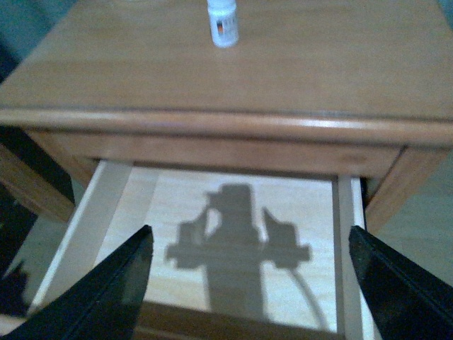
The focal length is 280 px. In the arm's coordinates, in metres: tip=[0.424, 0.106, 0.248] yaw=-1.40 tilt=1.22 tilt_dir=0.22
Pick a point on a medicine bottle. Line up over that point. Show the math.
Medicine bottle: at (227, 32)
Spot straight below the gripper: (259, 300)
Gap right in the picture: about -0.013 m
Gap up in the picture: about 0.253 m
Picture right, in the arm's axes = (cos(yaw), sin(yaw)) = (cos(-1.40), sin(-1.40)) = (0.170, -0.985)
Picture up, in the arm's axes = (-sin(yaw), cos(yaw)) = (0.985, 0.170)
Move = gap right * picture right + gap up * picture up = -0.013 * (0.170, -0.985) + 0.253 * (0.985, 0.170) = (0.247, 0.056) m
Goal = tip + move = (0.424, 0.106) + (0.247, 0.056) = (0.671, 0.162) m
Length of the move = sqrt(0.247^2 + 0.056^2) = 0.253 m
Already lined up (within 0.02 m)? 0.253 >= 0.02, so no
